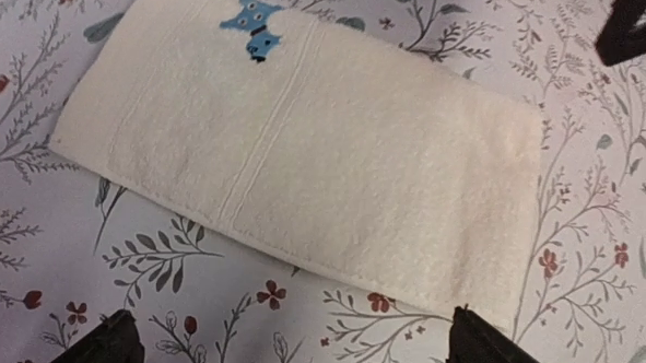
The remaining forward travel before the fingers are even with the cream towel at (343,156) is 9.2 centimetres.
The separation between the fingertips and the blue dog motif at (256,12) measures 17.2 centimetres.
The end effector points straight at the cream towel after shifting 2.3 centimetres to the right and 0.8 centimetres up.
